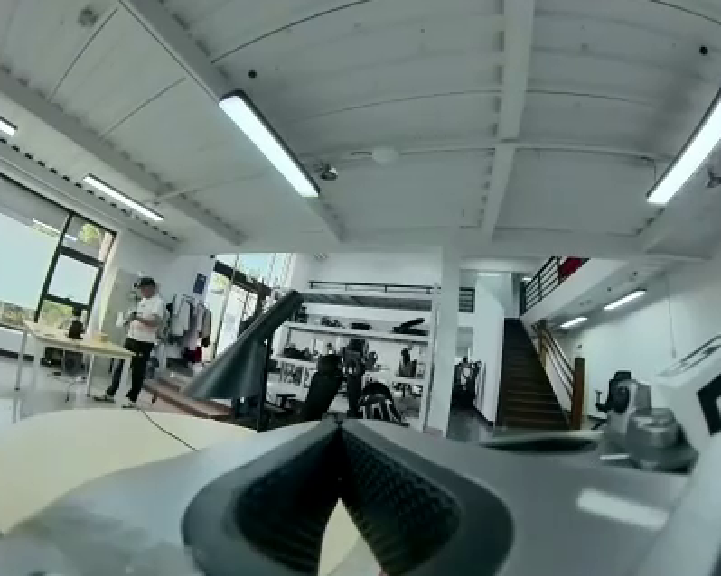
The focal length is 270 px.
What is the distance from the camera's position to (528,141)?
1.465 m

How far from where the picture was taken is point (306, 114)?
5.291 feet

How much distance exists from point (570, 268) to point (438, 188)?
11.733 ft

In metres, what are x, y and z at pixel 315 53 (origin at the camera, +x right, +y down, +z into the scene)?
(-0.210, -1.273, 1.179)

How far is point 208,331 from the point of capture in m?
4.412

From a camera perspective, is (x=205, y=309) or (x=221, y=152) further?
(x=205, y=309)

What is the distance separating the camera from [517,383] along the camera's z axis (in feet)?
14.023

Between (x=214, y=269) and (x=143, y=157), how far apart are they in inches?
106.10

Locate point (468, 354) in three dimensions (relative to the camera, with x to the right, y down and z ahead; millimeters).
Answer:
(2114, 1294, 5143)

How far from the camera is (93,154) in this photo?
1.664 meters

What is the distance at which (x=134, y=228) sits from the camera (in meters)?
3.166

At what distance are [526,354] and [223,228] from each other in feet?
18.677

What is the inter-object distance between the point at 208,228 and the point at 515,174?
132.79 inches

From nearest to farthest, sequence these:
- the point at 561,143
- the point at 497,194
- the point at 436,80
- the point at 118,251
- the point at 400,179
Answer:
the point at 436,80
the point at 561,143
the point at 497,194
the point at 400,179
the point at 118,251

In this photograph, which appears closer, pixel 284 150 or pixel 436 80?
pixel 436 80

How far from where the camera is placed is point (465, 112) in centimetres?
148.7

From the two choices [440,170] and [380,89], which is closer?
[380,89]

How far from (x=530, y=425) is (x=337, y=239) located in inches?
149.86

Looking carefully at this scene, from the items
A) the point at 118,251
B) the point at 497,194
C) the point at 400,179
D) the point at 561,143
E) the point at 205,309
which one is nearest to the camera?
the point at 561,143

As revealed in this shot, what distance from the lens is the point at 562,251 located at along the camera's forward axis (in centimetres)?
249.4

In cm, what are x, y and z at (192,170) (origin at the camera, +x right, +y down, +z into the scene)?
(-163.0, -116.6, 224.1)

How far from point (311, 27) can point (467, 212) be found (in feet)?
6.784

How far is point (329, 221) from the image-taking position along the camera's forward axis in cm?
285.9
